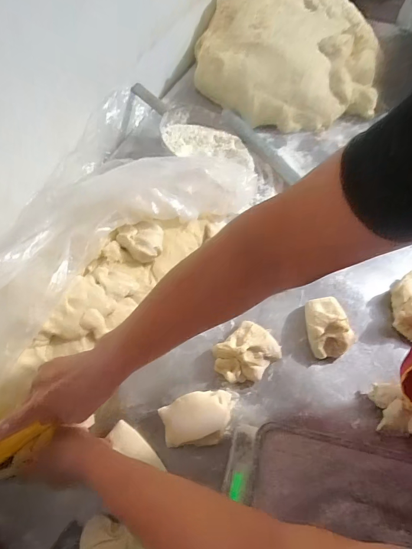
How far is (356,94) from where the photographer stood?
0.781 metres

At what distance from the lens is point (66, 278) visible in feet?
1.490

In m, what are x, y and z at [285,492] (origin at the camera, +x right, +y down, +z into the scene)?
(0.082, 0.225, 0.312)

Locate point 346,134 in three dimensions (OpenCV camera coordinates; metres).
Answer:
(0.310, -0.298, 0.784)

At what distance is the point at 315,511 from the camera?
0.302 metres

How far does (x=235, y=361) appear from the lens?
0.468 m

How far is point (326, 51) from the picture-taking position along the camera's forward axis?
768mm

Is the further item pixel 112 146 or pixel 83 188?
pixel 112 146

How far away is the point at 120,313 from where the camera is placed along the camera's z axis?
1.548 ft

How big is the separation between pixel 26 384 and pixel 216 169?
41.5cm

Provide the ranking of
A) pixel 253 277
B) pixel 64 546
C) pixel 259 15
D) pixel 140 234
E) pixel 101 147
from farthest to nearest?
pixel 259 15
pixel 101 147
pixel 140 234
pixel 64 546
pixel 253 277

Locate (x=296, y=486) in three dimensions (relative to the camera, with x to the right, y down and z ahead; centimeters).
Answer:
(9.3, 22.0, 31.4)

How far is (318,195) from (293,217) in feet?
0.084

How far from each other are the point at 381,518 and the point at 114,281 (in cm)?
42.3

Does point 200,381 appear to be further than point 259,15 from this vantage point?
No

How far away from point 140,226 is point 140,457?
0.336 meters

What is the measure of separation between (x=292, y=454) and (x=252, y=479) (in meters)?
0.049

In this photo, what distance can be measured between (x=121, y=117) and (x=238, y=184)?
0.288 metres

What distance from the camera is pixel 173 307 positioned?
317 mm

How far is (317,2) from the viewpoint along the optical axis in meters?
0.890

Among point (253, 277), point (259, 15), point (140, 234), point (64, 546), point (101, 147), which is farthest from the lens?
point (259, 15)

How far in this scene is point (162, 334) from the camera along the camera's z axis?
32.3cm

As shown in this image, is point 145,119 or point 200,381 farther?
point 145,119
